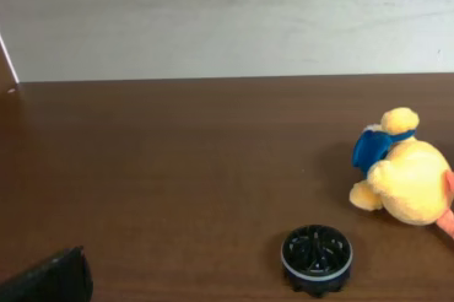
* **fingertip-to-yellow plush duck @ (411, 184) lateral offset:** 10 cm right
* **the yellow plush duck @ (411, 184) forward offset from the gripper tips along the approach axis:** 18 cm
